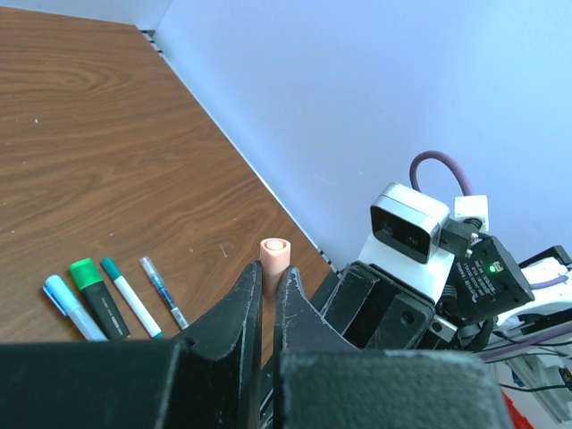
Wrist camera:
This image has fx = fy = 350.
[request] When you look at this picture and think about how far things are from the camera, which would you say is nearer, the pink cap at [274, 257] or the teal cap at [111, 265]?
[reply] pink cap
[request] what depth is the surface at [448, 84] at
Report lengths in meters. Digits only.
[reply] 0.616
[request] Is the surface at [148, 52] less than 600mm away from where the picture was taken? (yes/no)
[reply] no
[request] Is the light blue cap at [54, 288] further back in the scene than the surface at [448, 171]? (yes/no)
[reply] no
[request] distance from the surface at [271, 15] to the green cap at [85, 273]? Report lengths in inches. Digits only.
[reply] 23.6
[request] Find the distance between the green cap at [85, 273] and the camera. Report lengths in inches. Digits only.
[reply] 15.8
